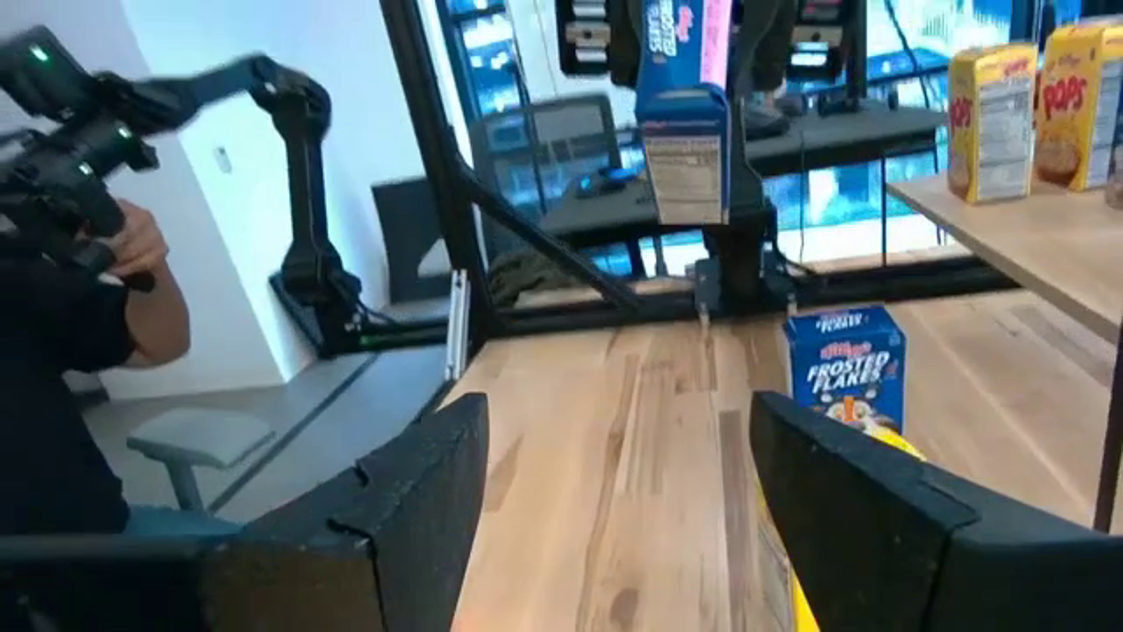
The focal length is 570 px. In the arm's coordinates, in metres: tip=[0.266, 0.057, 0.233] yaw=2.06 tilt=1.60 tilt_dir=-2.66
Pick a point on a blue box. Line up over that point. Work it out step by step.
Blue box: at (848, 341)
Where the gripper would land: below the image
Error right in the image ≈ 0.157 m
Error up in the image ≈ 0.259 m
Image right, in the arm's axes = (cos(yaw), sin(yaw)) = (cos(2.06), sin(2.06)) = (-0.470, 0.883)
Image up, in the arm's axes = (-sin(yaw), cos(yaw)) = (-0.883, -0.470)
Move = error right · image right + error up · image up = 0.157 · (-0.470, 0.883) + 0.259 · (-0.883, -0.470) = (-0.302, 0.017) m
Goal = tip + move = (0.266, 0.057) + (-0.302, 0.017) = (-0.036, 0.074) m
Length of the move = √((-0.302)² + 0.017²) = 0.302 m
Lined up already (within 0.02 m)? 0.302 ≥ 0.02, so no
